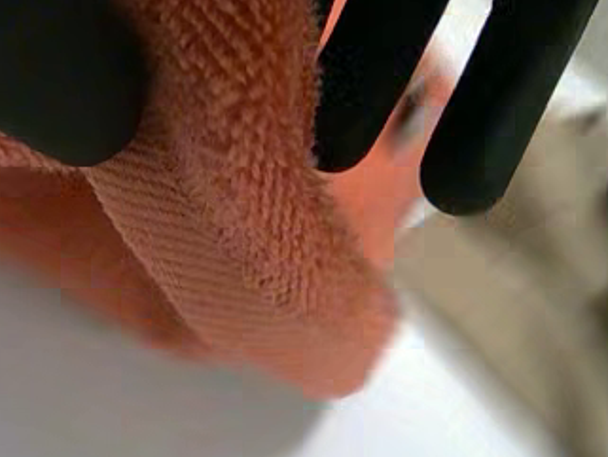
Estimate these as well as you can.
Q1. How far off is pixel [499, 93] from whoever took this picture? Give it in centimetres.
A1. 12.3 cm.

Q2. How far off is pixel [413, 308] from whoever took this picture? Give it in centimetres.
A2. 25.7 cm.

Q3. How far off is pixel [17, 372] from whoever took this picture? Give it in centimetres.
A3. 16.3 cm.

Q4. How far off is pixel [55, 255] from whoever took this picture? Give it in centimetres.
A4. 18.5 cm.

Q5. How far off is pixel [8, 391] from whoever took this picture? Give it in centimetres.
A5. 15.9 cm.

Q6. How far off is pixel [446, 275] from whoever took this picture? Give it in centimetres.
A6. 25.9 cm.

